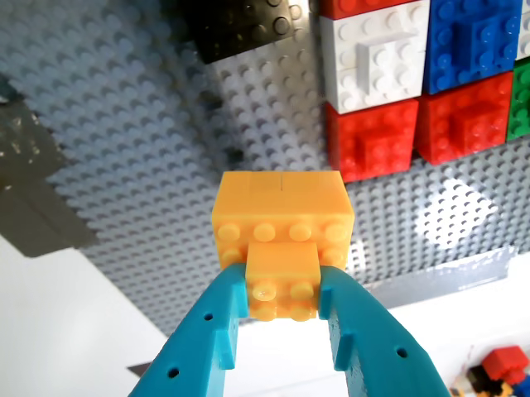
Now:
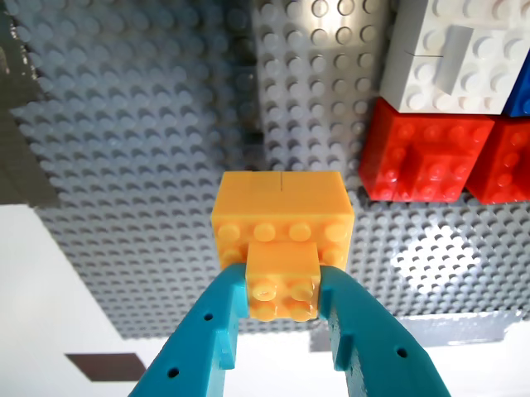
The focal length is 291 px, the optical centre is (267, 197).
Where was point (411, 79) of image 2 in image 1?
[340, 89]
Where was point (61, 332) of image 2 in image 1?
[121, 348]
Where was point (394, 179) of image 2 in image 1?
[353, 163]
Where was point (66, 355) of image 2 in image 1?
[128, 368]
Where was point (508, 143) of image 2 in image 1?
[436, 114]
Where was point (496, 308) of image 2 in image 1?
[489, 249]
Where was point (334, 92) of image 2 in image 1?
[291, 105]
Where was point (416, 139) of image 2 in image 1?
[358, 130]
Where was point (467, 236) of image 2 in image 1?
[440, 192]
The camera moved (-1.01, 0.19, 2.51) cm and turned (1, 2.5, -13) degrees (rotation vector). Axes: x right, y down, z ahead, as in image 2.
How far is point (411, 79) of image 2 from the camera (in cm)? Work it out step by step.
In image 1: (340, 89)
Lens distortion: small
With the camera's turn undone = (340, 89) rotated by (-1, -2.5, 13) degrees = (348, 113)
Disparity in x = 348 - 411 = -63 px
Pixels from centre = 348 - 267 = 81 px
Depth = (focal length * move right - pixels from centre * move ahead) / disparity = (291 * (-1.01) - 81 * 2.51) / (-63) = (-293.91 - 203.31) / (-63) = -497.22 / (-63) = 7.9 cm
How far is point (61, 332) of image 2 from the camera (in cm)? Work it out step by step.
In image 1: (121, 348)
Lens distortion: small
With the camera's turn undone = (121, 348) rotated by (-1, -2.5, 13) degrees = (71, 319)
Disparity in y = 319 - 332 = -13 px
Pixels from centre = 319 - 197 = 122 px
Depth = (focal length * move down - pixels from centre * move ahead) / disparity = (291 * 0.19 - 122 * 2.51) / (-13) = (55.29 - 306.22) / (-13) = -250.93 / (-13) = 19.3 cm
